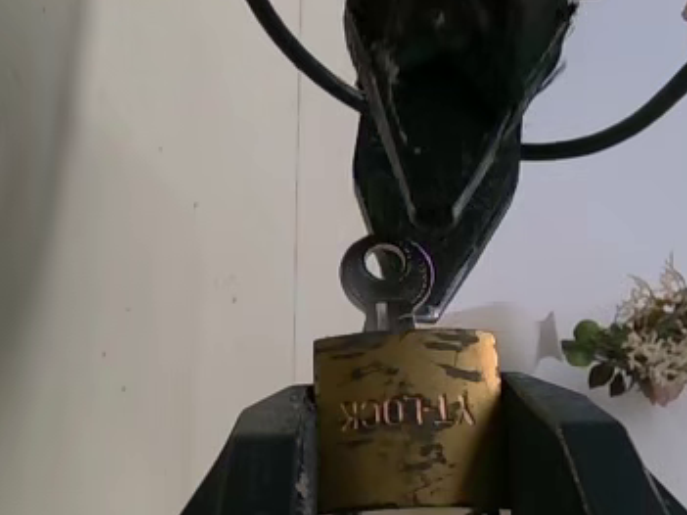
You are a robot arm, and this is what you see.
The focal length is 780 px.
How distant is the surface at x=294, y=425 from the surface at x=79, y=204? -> 18.9 cm
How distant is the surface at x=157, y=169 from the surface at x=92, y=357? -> 9.6 cm
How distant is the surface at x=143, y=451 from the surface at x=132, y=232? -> 7.8 cm
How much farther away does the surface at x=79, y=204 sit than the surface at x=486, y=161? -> 14.3 cm
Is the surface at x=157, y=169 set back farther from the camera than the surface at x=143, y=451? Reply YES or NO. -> YES
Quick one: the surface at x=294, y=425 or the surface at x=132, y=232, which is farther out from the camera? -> The surface at x=132, y=232
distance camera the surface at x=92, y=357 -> 23.5 cm
